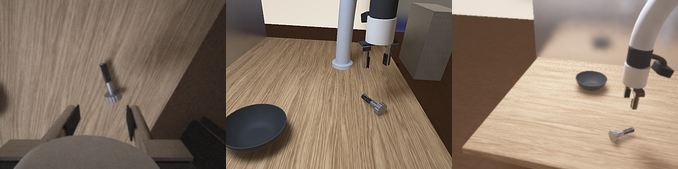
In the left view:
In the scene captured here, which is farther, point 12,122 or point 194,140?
point 194,140

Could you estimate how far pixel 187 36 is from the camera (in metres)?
0.219

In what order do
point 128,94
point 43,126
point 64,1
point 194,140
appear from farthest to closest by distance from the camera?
point 194,140 → point 43,126 → point 128,94 → point 64,1

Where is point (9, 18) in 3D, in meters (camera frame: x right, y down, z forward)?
(-0.191, -0.123, 0.197)

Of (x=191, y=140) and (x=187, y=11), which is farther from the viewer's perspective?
(x=191, y=140)

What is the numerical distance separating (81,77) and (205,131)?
1.538m

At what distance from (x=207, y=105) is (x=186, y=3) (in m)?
1.548

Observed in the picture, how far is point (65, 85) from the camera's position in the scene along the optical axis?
245 millimetres

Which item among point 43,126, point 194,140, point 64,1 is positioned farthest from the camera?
point 194,140

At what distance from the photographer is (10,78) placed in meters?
0.235

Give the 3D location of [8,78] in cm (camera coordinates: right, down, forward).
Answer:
(-23.0, -1.4, 23.4)

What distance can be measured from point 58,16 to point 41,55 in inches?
3.37

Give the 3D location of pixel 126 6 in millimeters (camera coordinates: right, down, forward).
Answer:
(24, -145, 198)

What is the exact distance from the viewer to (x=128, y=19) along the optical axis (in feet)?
0.671

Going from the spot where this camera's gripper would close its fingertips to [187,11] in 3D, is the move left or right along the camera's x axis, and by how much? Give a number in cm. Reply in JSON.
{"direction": "right", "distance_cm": 15.2}

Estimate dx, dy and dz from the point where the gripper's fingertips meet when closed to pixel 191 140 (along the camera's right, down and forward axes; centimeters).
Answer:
(96.7, 65.4, 117.9)

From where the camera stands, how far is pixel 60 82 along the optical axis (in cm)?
24.2

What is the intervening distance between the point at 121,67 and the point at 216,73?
145.2 cm

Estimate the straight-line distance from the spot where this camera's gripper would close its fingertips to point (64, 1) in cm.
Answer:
21.0

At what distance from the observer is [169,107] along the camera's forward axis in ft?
4.226

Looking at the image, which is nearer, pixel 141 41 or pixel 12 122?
pixel 141 41

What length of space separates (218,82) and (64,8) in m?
1.629

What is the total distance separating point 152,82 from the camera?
25.0 cm

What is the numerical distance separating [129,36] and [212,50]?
1323 millimetres

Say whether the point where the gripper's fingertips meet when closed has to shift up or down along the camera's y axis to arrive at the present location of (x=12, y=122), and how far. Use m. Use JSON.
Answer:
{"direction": "down", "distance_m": 0.068}

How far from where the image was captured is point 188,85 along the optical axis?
47.13 inches

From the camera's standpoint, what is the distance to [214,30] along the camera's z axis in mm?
1014
